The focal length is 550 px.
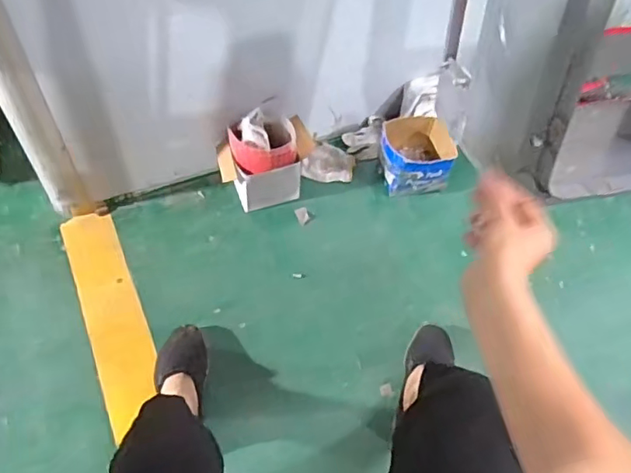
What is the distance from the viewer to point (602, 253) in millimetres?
1227

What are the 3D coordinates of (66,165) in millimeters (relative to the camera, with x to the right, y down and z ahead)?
(-475, -134, 1076)

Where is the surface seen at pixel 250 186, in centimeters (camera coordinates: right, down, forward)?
(-13.5, -10.3, 116.5)

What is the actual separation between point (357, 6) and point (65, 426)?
37.38 inches

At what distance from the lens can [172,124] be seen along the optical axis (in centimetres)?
110.1

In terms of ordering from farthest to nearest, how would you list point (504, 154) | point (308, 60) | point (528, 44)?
point (308, 60) > point (504, 154) > point (528, 44)

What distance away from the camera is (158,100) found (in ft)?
3.452

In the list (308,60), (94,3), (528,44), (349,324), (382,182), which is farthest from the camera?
(382,182)

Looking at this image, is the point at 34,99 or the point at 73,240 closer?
the point at 34,99

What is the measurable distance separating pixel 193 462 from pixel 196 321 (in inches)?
21.06

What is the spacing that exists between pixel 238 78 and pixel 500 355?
85.8 cm

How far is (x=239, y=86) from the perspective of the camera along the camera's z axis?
1125 millimetres

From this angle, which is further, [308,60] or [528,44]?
[308,60]

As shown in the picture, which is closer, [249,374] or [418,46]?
[249,374]

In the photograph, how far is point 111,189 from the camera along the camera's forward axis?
1155 mm

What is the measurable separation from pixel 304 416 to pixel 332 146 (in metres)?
0.638

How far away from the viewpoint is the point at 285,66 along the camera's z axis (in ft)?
3.749

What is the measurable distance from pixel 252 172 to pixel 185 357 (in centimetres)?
39.7

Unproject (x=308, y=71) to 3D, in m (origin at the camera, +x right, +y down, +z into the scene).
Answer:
(-0.014, -0.350, 1.185)

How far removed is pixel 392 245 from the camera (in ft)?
3.838

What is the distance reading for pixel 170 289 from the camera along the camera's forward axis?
1086mm

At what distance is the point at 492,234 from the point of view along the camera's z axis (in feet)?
1.484

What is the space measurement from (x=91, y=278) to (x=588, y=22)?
0.951 m
